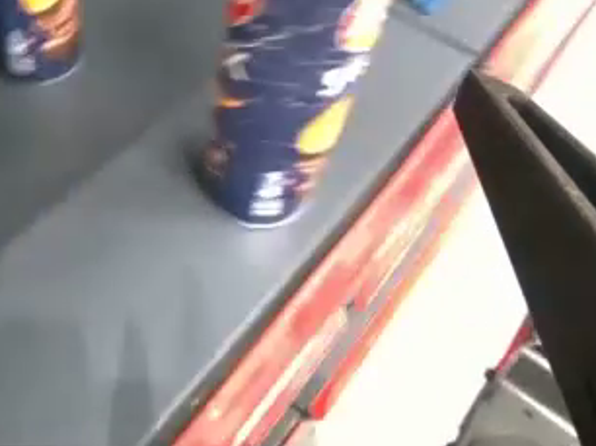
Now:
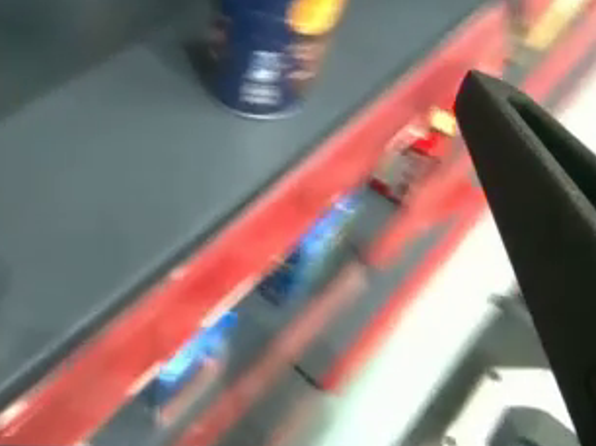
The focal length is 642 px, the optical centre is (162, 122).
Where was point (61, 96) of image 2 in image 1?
[42, 232]
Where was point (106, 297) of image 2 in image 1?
out of view
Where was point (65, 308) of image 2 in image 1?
out of view
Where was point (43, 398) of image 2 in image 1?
out of view
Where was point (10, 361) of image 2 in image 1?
out of view
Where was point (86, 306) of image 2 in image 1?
out of view
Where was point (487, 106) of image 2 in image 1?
on the gripper
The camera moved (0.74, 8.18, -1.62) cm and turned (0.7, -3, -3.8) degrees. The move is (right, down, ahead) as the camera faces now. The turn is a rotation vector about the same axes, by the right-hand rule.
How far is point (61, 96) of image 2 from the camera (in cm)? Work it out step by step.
In image 1: (42, 232)
Lens distortion: small
With the camera's turn undone = (42, 232) rotated by (-0.7, 3, 3.8) degrees = (69, 232)
Shift in y = 232 - 96 = 136 px
Pixels from centre = 232 - 122 = 110 px
Depth = (focal length · move down - pixels from centre · move ahead) / shift = (642 · 8.18 - 110 · (-1.62)) / 136 = (5251.56 - (-178.2)) / 136 = 5429.76 / 136 = 39.9 cm
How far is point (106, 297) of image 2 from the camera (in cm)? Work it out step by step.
In image 1: out of view, so can't triangulate
Depth ≈ 30.9 cm
